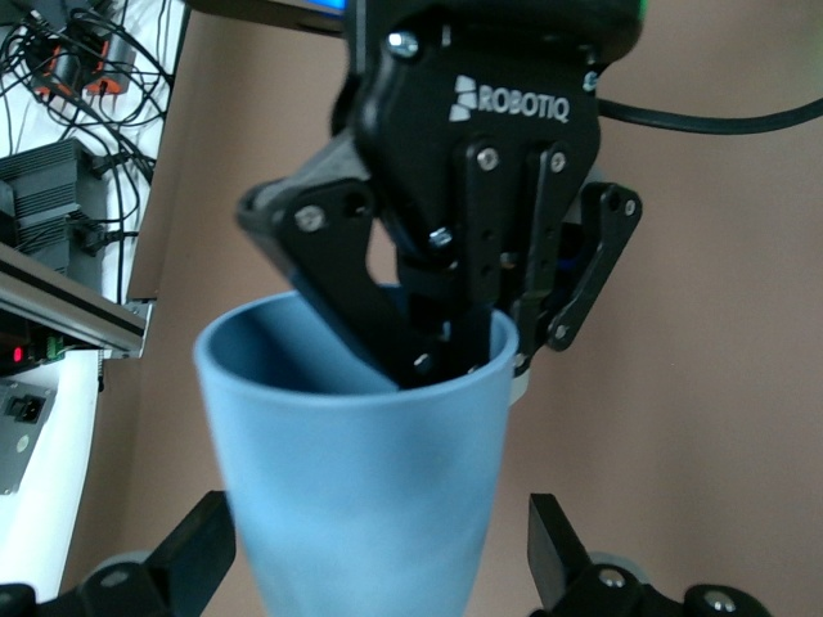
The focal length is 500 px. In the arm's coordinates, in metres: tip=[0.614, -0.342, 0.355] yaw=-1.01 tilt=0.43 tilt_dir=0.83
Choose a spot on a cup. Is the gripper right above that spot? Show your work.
Cup: pixel (361, 481)
Going straight down, the gripper lands at: (384, 502)
Error right in the image: about 0.006 m (as if seen from straight overhead; perspective puts the point's pixel left of the landing spot)
Error up in the image: about 0.007 m
Image right, in the arm's axes = (cos(yaw), sin(yaw)) = (cos(-1.01), sin(-1.01)) = (0.532, -0.847)
Image up, in the arm's axes = (-sin(yaw), cos(yaw)) = (0.847, 0.532)
Move = error right * image right + error up * image up = 0.006 * (0.532, -0.847) + 0.007 * (0.847, 0.532) = (0.009, -0.001) m
Target = tip + move = (0.614, -0.342) + (0.009, -0.001) = (0.623, -0.343) m
Length of the move = sqrt(0.009^2 + (-0.001)^2) = 0.009 m
Lined up (within 0.02 m)? 0.009 < 0.02, so yes
